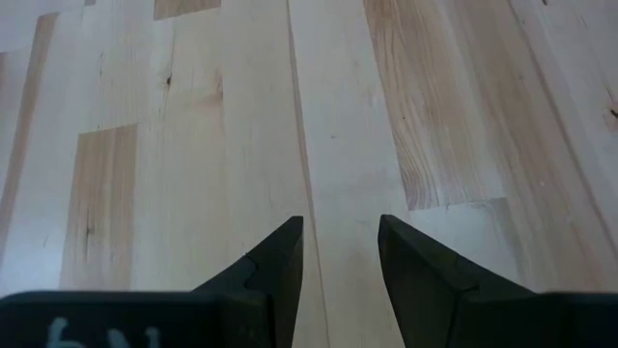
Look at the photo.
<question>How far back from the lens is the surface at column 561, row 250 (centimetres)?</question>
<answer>The surface at column 561, row 250 sits about 13.0 centimetres away.</answer>
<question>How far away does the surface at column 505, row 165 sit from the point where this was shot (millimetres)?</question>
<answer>Its depth is about 144 millimetres.</answer>
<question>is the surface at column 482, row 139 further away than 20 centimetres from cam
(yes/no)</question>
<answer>No</answer>
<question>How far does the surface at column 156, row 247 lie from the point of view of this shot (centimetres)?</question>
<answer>I'd say 15.6 centimetres.</answer>
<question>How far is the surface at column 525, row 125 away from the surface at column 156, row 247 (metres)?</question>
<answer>Roughly 0.189 metres.</answer>
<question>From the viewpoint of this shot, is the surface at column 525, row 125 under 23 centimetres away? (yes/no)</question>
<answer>Yes</answer>
